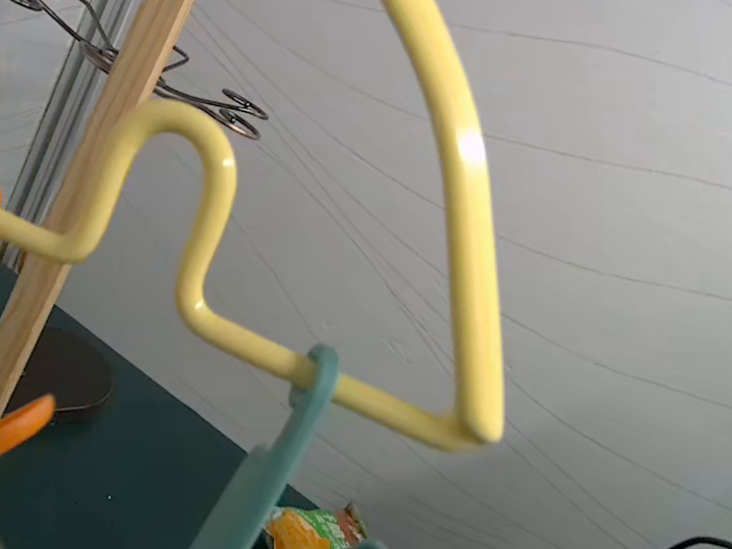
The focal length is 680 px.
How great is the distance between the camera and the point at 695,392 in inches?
27.55

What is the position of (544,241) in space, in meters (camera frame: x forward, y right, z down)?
(0.698, 0.174, -0.034)

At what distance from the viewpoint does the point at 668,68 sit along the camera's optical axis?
2.106 ft

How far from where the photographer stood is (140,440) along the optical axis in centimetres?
67.2

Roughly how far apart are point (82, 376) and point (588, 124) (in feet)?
1.802

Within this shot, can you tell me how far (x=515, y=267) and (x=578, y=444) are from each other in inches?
7.17

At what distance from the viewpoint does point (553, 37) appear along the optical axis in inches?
25.83

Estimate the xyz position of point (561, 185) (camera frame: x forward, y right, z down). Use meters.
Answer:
(0.684, 0.188, -0.085)

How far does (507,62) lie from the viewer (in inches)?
26.34

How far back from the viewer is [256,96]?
2.385 feet

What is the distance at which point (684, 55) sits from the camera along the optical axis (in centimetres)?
63.7

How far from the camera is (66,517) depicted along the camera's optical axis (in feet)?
1.802

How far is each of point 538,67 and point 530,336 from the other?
25.4 cm

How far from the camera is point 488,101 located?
0.681 m

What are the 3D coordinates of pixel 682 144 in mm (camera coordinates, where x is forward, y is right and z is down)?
(654, 289, -116)

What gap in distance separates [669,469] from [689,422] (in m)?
0.050
